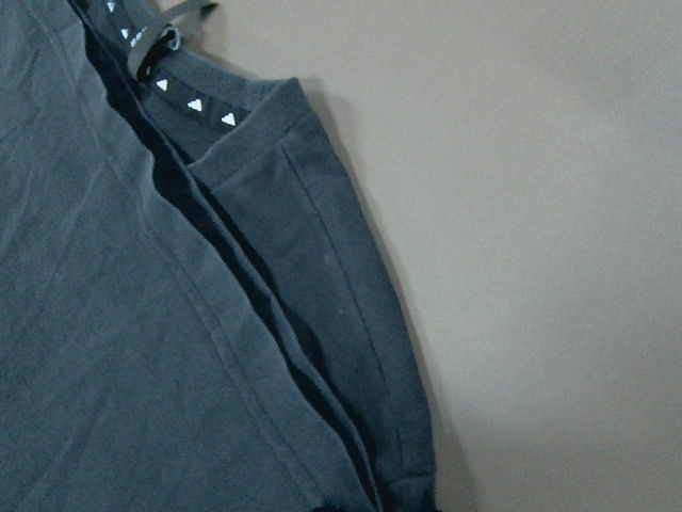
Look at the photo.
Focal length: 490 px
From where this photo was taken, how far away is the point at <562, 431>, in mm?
roughly 138 millimeters
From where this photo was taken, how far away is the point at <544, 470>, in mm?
roughly 138 millimeters
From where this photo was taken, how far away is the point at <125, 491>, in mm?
roughly 178 millimeters
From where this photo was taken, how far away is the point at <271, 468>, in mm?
roughly 157 millimeters
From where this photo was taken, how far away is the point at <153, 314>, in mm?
roughly 193 millimeters
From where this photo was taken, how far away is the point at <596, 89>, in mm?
roughly 154 millimeters
